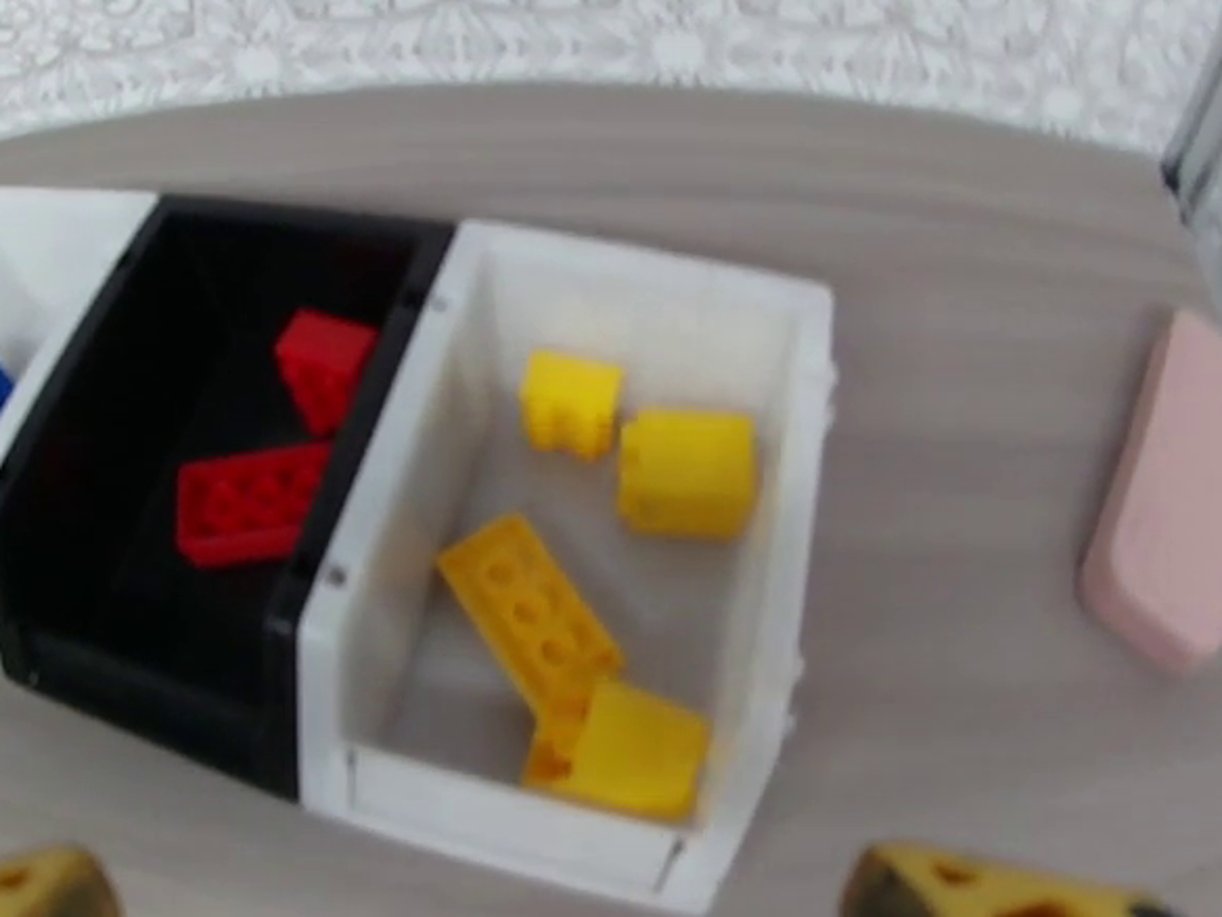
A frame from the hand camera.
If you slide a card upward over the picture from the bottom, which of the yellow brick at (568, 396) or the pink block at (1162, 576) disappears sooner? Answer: the pink block
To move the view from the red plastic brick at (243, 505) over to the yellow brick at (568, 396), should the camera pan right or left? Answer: right
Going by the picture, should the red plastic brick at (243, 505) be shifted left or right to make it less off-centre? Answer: right
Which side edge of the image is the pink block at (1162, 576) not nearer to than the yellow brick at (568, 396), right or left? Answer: left
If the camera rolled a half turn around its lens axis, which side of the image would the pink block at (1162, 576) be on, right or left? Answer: left
